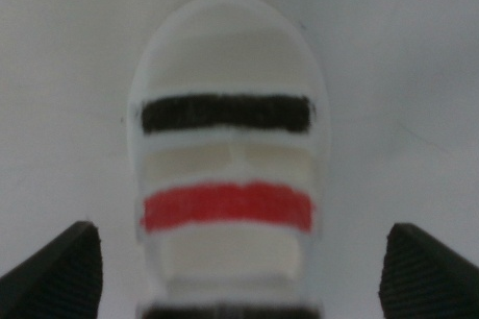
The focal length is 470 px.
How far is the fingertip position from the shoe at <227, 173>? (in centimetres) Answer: 2.8 centimetres
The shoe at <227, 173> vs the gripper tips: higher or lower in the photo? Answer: higher
